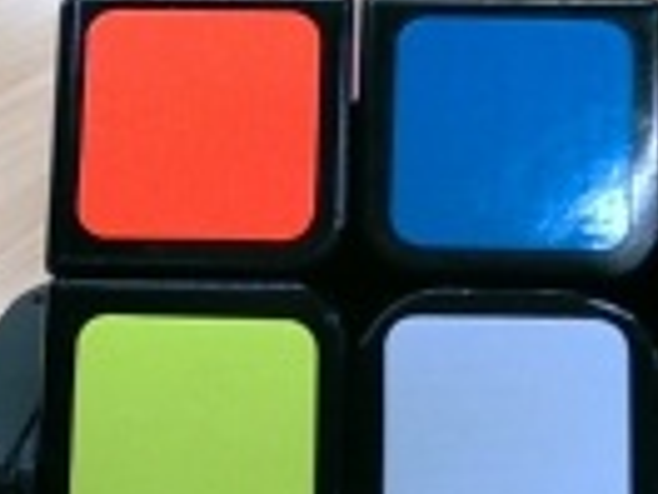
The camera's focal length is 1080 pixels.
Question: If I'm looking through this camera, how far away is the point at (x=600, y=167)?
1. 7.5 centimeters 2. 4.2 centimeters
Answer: 1. 7.5 centimeters

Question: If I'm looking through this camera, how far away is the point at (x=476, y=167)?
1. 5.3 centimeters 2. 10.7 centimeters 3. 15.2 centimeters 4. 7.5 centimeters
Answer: 4. 7.5 centimeters

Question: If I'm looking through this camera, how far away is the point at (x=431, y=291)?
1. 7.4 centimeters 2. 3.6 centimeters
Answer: 1. 7.4 centimeters

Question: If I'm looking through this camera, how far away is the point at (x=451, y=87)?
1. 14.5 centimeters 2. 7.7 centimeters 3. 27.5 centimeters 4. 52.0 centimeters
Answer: 2. 7.7 centimeters

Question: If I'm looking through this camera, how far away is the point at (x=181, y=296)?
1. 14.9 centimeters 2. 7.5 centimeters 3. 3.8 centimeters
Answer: 2. 7.5 centimeters

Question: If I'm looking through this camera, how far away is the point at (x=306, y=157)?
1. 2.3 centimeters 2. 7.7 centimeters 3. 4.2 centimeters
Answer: 2. 7.7 centimeters

